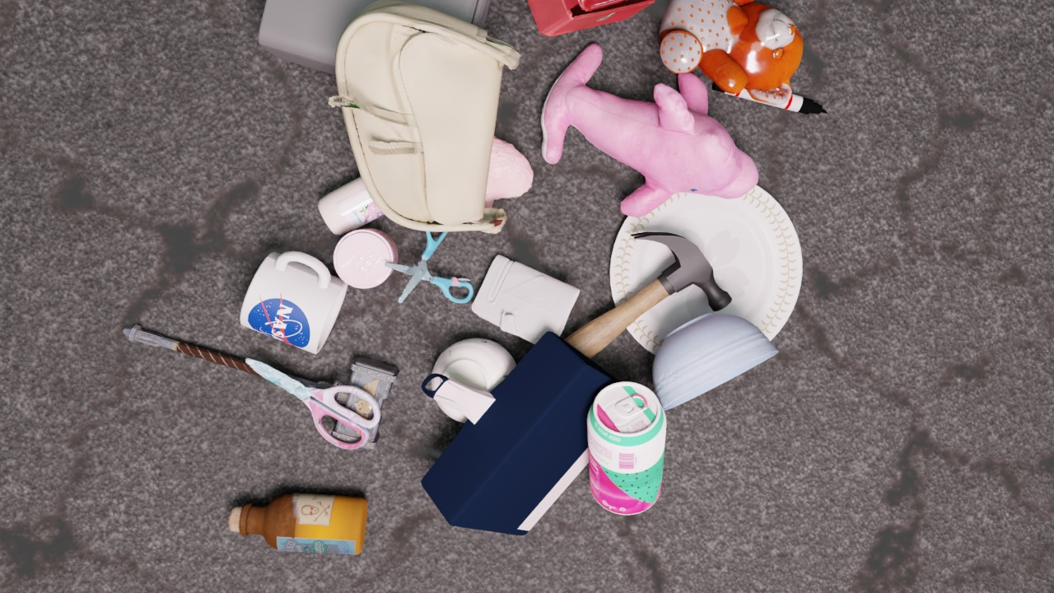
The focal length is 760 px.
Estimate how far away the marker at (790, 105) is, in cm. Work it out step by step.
Edge pixels: (712, 83), (826, 110)
True size across the view ~ 14.3 cm
Apparent size = sqrt((826 - 712)**2 + (110 - 83)**2) = 117 px
Distance from the camera = focal length * true size / apparent size = 760 * 14.3 / 117 = 92.9 cm
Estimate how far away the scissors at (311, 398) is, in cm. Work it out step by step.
Edge pixels: (251, 368), (377, 403)
True size across the view ~ 15.3 cm
Apparent size = sqrt((377 - 251)**2 + (403 - 368)**2) = 131 px
Distance from the camera = focal length * true size / apparent size = 760 * 15.3 / 131 = 88.8 cm
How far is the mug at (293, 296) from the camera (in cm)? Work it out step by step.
Edge pixels: (251, 280), (338, 315)
True size across the view ~ 10.7 cm
Apparent size = sqrt((338 - 251)**2 + (315 - 280)**2) = 94 px
Distance from the camera = focal length * true size / apparent size = 760 * 10.7 / 94 = 86.5 cm
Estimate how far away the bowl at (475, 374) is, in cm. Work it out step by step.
Edge pixels: (501, 345), (441, 410)
True size across the view ~ 10.5 cm
Apparent size = sqrt((501 - 441)**2 + (410 - 345)**2) = 88 px
Distance from the camera = focal length * true size / apparent size = 760 * 10.5 / 88 = 90.7 cm
